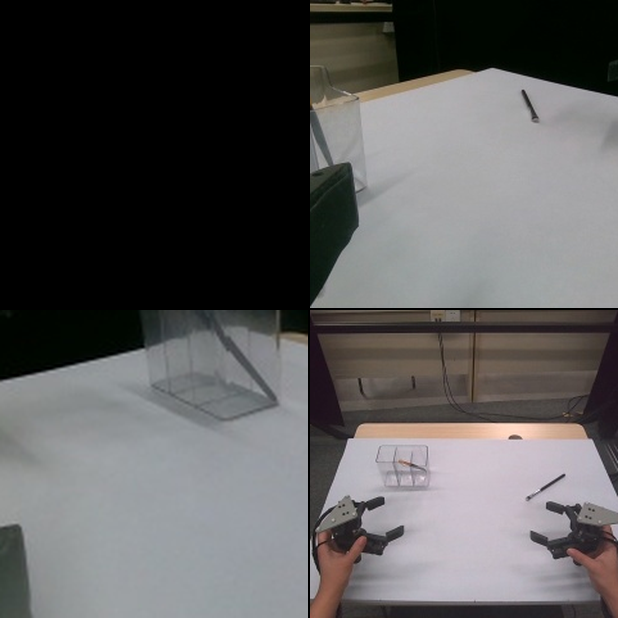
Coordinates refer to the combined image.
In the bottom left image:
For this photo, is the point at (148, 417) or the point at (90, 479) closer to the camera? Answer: The point at (90, 479)
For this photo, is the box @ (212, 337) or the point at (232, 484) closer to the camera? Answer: The point at (232, 484)
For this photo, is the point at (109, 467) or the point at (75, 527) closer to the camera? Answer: The point at (75, 527)
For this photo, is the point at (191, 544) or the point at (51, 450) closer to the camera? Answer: The point at (191, 544)
